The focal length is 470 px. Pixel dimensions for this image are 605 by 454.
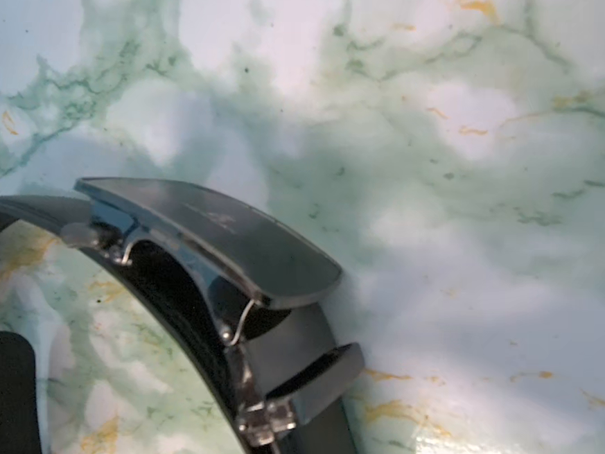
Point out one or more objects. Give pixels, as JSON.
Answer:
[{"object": "dark metal buckle", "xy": [230, 237]}]

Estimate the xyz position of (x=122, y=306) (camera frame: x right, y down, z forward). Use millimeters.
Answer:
(-66, 28, 176)

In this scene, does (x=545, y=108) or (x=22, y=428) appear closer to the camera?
(x=545, y=108)

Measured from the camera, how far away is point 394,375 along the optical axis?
129mm

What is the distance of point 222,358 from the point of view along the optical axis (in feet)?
0.393

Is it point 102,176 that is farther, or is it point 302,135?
point 102,176

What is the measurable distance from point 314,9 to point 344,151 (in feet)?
0.126

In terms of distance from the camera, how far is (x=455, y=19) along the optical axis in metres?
0.117

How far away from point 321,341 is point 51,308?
0.415 ft

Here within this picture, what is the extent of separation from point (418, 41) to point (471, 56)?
1.4cm

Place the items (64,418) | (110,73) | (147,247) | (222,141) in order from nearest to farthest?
(147,247) → (222,141) → (110,73) → (64,418)

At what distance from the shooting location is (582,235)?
10.6cm

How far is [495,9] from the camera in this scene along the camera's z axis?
11.3 centimetres

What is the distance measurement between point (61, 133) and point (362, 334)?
13.8cm

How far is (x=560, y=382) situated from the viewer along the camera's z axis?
0.109m

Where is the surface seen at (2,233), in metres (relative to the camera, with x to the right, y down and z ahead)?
(-0.129, 0.003, 0.208)

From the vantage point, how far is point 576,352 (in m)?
0.107

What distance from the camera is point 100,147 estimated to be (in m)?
0.178
